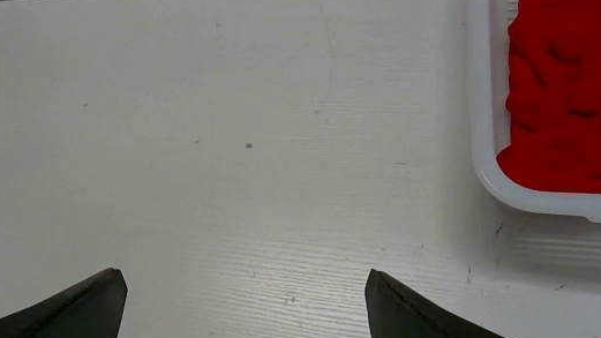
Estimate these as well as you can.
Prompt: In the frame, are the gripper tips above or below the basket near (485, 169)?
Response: Below.

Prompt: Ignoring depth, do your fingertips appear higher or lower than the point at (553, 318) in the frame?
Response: Higher.

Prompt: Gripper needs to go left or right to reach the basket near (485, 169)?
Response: Right.

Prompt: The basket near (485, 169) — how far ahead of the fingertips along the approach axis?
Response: Roughly 12.7 centimetres.

